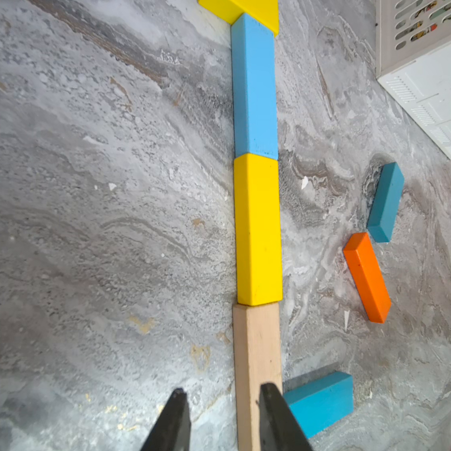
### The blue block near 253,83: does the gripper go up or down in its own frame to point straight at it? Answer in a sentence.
In the gripper's frame, pointing straight at the blue block near 253,83 requires the gripper to move up.

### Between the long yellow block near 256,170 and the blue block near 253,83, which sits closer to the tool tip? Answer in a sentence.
Of the long yellow block near 256,170 and the blue block near 253,83, the one the claw is nearest to is the long yellow block.

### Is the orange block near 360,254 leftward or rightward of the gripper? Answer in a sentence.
The side of the gripper that the orange block near 360,254 is on is the right.

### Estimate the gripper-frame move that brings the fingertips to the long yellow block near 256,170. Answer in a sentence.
In the end effector's frame, the offset from the fingertips to the long yellow block near 256,170 is 20 millimetres right, 50 millimetres up and 109 millimetres forward.

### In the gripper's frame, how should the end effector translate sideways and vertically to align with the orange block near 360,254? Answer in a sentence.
The alignment correction needed for the orange block near 360,254 in gripper coordinates is 127 millimetres right and 33 millimetres down.

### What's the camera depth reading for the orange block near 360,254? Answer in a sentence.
As far as I can tell, the orange block near 360,254 is 251 millimetres from the camera.

